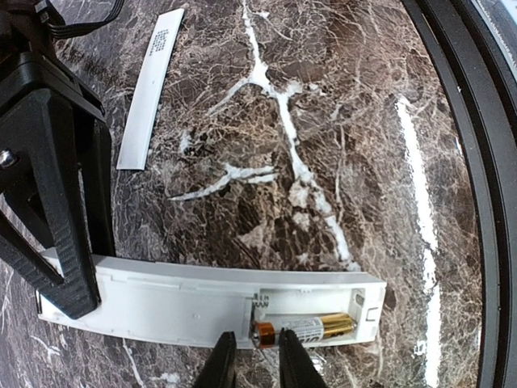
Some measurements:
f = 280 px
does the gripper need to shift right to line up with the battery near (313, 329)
yes
